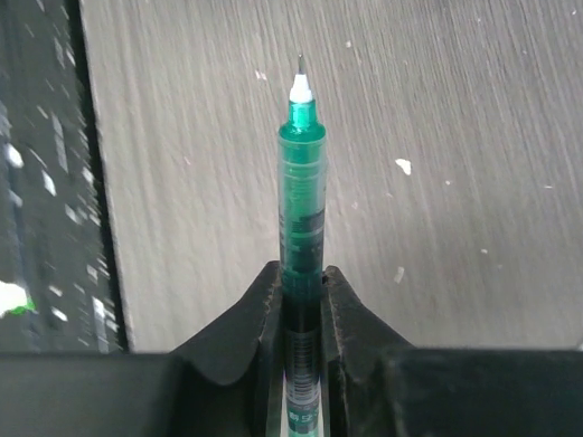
Prompt: Find the depth of pixel (162, 300). Measure in inches.
Response: 12.3

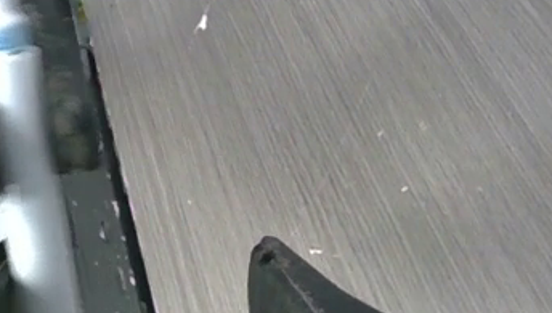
Prompt: Find the depth of pixel (334, 196). Measure in inches.
Response: 15.3

